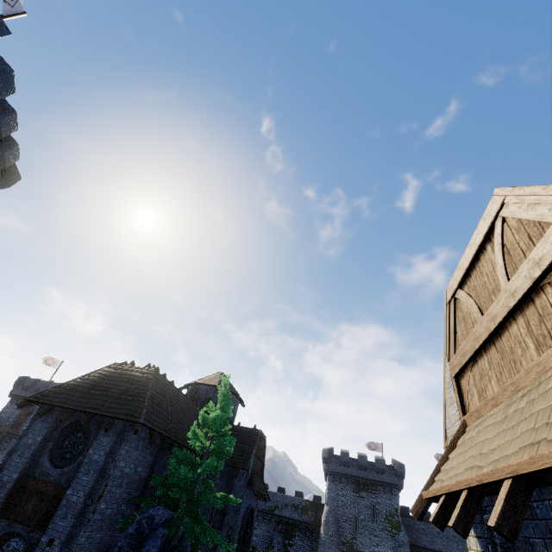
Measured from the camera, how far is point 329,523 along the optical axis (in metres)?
37.3

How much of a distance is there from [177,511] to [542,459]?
16.1 meters

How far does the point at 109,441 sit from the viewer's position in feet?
42.2

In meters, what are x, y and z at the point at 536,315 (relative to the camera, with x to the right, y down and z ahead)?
(3.69, 0.56, 3.91)

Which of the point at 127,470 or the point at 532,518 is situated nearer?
the point at 532,518

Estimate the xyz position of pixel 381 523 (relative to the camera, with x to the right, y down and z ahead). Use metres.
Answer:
(14.20, 33.21, 37.09)

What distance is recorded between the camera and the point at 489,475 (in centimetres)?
325

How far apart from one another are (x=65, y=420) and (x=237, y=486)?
1364cm

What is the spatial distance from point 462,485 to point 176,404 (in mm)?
17855

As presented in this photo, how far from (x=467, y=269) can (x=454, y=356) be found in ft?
6.68

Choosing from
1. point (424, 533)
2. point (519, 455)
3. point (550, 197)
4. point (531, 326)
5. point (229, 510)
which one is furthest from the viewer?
point (424, 533)

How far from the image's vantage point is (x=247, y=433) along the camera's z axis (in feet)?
80.2

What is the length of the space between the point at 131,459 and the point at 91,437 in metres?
2.20

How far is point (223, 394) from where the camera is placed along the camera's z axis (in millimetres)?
16688

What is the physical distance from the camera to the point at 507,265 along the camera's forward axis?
464cm

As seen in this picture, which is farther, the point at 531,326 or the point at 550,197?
the point at 531,326

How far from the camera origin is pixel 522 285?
409 centimetres

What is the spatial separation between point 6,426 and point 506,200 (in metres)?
62.9

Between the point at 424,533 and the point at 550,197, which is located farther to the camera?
the point at 424,533

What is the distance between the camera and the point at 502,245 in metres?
4.79

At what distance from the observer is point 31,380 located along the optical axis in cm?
4550

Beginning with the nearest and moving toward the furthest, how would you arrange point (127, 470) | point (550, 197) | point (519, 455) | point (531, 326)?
point (519, 455)
point (550, 197)
point (531, 326)
point (127, 470)

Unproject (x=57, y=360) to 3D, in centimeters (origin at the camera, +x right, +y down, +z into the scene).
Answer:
(-3825, 1486, 4828)
